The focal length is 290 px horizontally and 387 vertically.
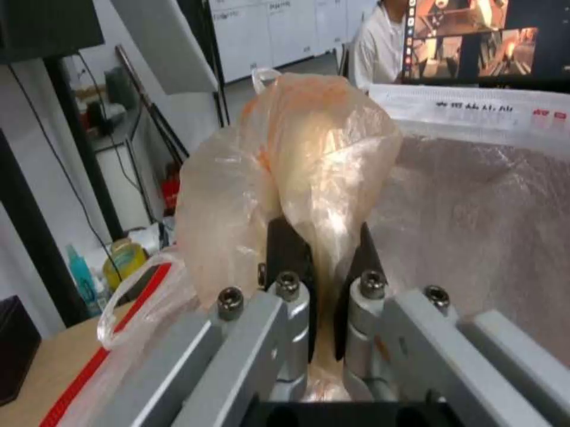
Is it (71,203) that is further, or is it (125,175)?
(125,175)

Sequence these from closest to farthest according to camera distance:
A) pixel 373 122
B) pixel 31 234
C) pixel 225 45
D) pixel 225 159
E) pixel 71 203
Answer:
pixel 373 122
pixel 225 159
pixel 31 234
pixel 71 203
pixel 225 45

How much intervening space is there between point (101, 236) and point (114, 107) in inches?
36.56

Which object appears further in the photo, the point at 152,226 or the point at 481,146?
the point at 152,226

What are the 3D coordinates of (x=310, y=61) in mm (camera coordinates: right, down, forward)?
(232, -1105, 2805)

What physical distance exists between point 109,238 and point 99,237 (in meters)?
0.099

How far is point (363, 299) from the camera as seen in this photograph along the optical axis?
3.70 inches

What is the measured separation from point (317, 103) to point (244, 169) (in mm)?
41

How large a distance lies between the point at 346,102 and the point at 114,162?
174.1 cm

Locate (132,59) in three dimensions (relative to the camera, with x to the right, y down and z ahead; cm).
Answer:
(-126.4, -95.0, 236.5)

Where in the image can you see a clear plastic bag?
(297, 166)

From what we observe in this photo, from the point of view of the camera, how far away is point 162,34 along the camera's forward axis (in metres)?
1.437

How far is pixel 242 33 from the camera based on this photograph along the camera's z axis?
2.432 meters

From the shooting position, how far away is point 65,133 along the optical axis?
1.041 m

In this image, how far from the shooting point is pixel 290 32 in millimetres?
2572

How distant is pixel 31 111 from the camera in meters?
0.852

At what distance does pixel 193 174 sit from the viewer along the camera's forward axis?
152 millimetres

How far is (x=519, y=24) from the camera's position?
3.338 feet
